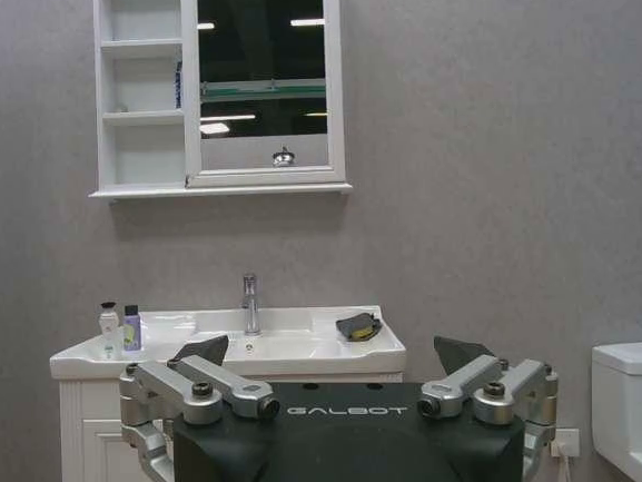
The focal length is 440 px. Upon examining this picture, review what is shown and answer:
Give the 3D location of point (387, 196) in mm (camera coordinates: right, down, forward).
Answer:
(211, -142, 1385)

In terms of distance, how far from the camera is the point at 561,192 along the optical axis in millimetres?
1381

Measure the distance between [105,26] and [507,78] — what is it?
50.12 inches

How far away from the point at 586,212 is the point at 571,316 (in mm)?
336

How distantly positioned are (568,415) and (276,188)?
1173 mm

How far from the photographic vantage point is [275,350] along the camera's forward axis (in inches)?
48.39

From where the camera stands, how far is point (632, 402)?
1228mm

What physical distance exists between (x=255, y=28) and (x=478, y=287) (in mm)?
1057

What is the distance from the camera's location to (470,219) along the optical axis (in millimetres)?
1384

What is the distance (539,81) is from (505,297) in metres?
0.69

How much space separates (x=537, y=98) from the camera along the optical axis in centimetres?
138.0

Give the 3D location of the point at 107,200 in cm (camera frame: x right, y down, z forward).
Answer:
(-69.4, -13.0, 138.3)

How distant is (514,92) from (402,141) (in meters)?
0.39

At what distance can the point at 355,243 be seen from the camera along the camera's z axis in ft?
4.55

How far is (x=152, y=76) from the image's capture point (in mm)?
1370

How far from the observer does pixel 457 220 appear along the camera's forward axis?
4.542ft

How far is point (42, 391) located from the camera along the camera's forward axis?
4.570ft

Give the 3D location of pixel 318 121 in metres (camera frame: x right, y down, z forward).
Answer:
(-0.008, -0.356, 1.295)
